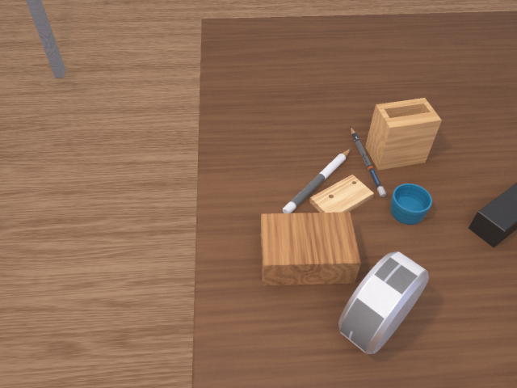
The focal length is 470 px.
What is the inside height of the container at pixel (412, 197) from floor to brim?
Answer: about 1.8 centimeters
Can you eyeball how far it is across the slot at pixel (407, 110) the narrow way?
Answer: about 1.6 centimeters
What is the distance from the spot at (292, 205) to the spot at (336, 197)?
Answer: about 5.1 centimeters
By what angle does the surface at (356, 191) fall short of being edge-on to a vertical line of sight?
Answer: about 90°
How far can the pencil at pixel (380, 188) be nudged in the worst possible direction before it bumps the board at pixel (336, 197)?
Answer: about 0.8 centimeters
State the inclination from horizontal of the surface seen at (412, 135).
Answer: about 90°
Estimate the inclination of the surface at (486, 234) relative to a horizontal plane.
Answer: about 90°
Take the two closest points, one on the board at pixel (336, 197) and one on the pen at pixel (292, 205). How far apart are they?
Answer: about 0.5 centimeters
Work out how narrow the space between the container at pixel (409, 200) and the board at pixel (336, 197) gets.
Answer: about 2.0 centimeters
